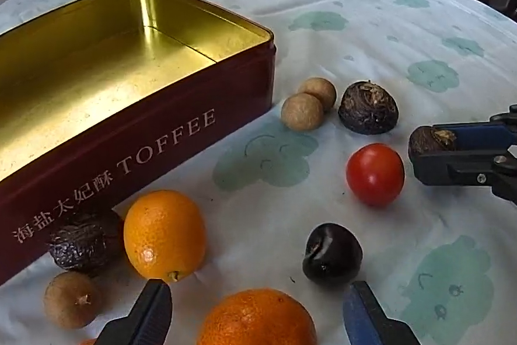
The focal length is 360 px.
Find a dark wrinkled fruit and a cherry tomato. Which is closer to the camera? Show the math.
Dark wrinkled fruit: at (366, 109), depth ≈ 20.5 cm
Cherry tomato: at (376, 167), depth ≈ 16.8 cm
Compare the depths: 16.8 < 20.5
Closer: cherry tomato
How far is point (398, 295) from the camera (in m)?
0.151
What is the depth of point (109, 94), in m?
0.235
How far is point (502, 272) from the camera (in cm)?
15.7
